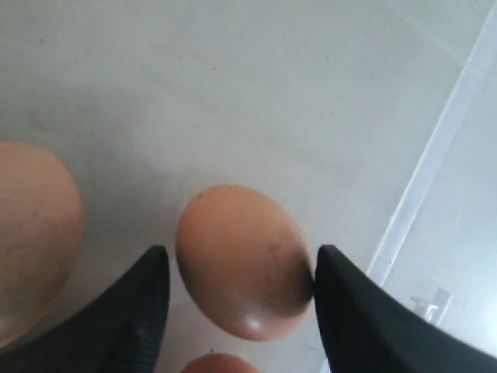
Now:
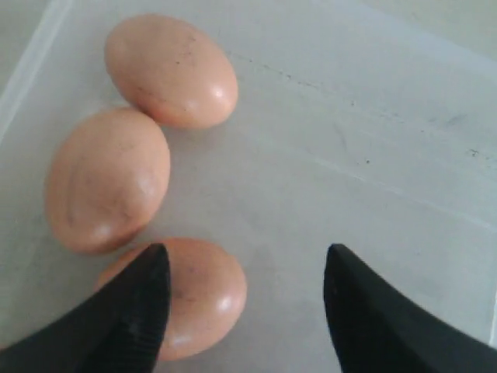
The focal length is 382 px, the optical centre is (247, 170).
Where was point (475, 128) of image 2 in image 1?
out of view
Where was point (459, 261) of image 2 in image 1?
[399, 98]
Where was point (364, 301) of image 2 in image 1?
on the gripper
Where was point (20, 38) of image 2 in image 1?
out of view
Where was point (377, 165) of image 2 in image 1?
out of view
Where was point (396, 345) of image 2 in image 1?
on the gripper
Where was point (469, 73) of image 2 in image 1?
out of view
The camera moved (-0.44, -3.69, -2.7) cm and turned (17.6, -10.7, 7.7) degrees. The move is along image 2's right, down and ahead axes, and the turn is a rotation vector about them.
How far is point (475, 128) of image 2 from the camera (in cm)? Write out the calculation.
Match in image 1: out of view, so can't triangulate
Estimated depth ≈ 21.0 cm
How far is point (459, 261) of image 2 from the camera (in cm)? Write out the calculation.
Match in image 1: (399, 98)
Lens distortion: small
With the camera's turn undone = (399, 98) rotated by (-17.6, 10.7, -7.7) degrees = (481, 189)
Parallax in y = 189 - 261 = -72 px
Pixels from centre = 189 - 170 = 19 px
Depth = (focal length × move down - pixels from centre × move ahead) / parallax = (382 × (-3.69) - 19 × (-2.7)) / (-72) = (-1409.58 - (-51.3)) / (-72) = -1358.28 / (-72) = 18.9 cm
